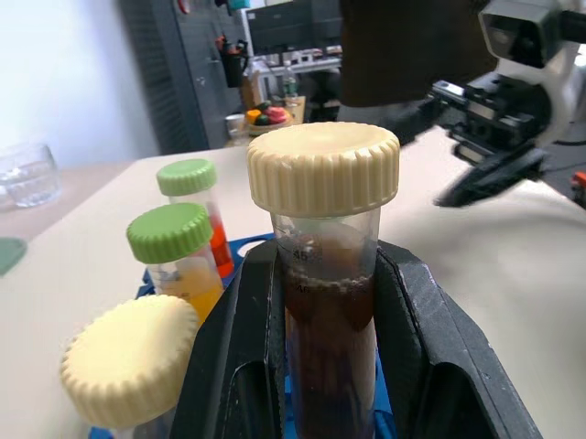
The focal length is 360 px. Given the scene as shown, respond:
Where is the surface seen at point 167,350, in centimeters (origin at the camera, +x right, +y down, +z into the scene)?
(-3.2, 3.3, 9.0)

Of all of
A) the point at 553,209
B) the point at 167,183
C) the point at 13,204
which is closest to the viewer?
the point at 167,183

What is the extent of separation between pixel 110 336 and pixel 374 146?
85 mm

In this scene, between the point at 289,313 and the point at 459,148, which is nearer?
the point at 289,313

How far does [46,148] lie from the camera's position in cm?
58.5

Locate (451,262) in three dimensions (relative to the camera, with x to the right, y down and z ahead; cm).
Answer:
(12.9, 3.4, 29.3)

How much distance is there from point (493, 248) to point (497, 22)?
173 mm

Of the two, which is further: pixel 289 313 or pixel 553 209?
pixel 553 209

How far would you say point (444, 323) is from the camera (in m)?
0.063

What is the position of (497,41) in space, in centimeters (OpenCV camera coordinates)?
(13.2, -11.6, 23.1)

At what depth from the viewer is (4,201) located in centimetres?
59.7

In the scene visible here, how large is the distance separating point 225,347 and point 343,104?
912 millimetres

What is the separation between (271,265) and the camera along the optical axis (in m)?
0.080

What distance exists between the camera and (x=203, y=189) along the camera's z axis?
0.689ft

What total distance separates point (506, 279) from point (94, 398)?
277 millimetres

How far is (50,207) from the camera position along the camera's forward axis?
559mm

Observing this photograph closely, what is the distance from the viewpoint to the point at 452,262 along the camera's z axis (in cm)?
29.4

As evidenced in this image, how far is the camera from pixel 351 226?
0.073m

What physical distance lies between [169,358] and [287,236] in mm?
44

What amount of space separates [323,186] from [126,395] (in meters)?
0.067

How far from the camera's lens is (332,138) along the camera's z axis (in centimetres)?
7.5

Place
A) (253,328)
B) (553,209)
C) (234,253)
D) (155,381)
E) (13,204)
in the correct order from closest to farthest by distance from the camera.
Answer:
1. (253,328)
2. (155,381)
3. (234,253)
4. (553,209)
5. (13,204)
